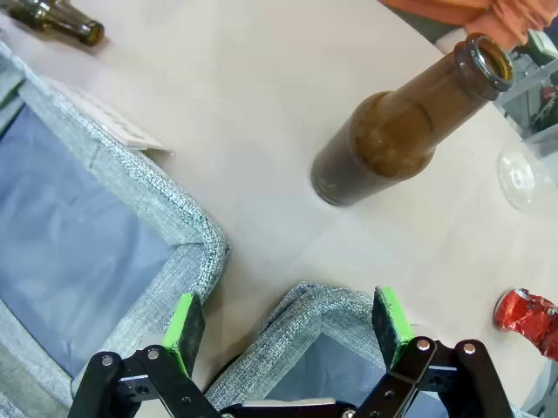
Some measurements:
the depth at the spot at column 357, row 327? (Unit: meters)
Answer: 0.245
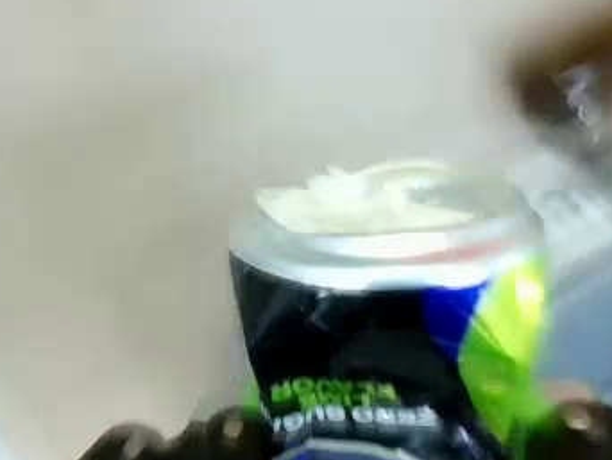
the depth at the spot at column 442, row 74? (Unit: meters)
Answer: 0.318
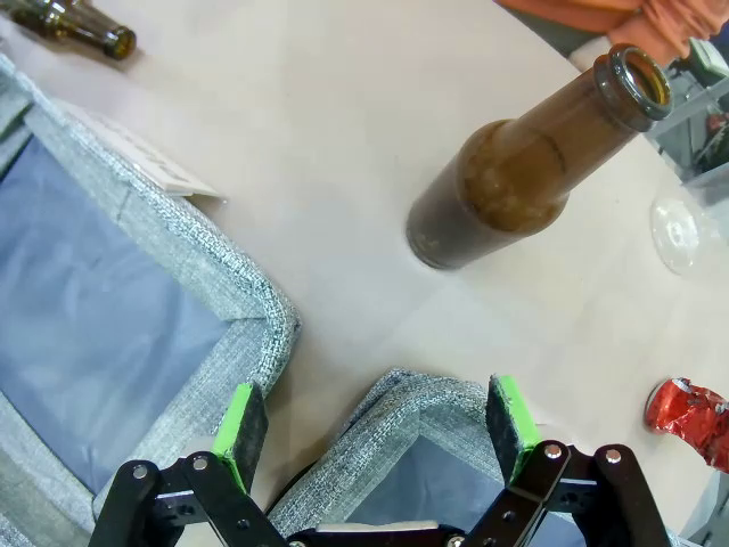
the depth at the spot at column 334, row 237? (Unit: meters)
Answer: 0.263
